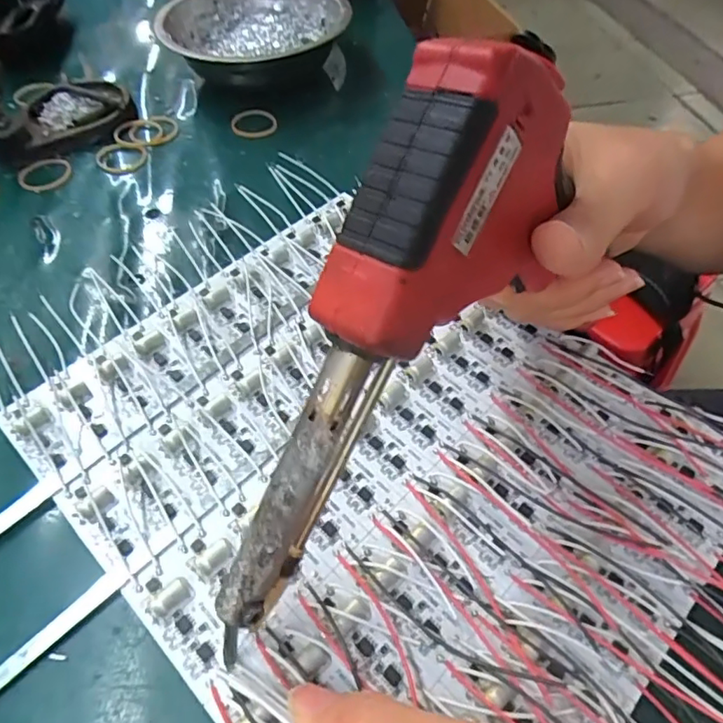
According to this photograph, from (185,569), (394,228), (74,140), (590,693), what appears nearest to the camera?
(394,228)

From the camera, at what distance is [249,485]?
0.212 meters

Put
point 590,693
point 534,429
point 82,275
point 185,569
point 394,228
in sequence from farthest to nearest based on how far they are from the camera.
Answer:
point 82,275 > point 534,429 > point 185,569 > point 590,693 > point 394,228

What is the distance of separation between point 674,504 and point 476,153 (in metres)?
0.152

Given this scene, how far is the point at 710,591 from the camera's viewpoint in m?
0.189

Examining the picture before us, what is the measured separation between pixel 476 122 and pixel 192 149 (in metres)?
0.265

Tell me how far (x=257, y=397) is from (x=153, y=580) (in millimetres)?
77

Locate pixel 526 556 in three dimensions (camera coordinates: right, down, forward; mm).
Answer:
(58, 68, 198)

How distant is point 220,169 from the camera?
33.4 cm

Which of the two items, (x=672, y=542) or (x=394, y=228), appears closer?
(x=394, y=228)

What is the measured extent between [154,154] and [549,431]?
0.282 metres

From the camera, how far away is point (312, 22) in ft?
1.317

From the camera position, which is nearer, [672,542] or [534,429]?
[672,542]

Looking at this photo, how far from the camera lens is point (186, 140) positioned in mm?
355

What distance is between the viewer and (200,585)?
19.2 centimetres

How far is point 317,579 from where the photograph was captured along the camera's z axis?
0.194 meters

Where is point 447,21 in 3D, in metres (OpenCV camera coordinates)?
(0.180, -0.713, 1.155)

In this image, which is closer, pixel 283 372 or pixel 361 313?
pixel 361 313

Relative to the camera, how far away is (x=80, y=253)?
0.966 ft

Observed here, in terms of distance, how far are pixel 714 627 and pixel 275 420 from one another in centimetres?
16.7

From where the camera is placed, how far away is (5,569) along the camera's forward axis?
0.197m

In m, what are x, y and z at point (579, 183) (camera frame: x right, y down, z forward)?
(0.072, -0.059, 0.184)

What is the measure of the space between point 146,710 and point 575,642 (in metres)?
0.134
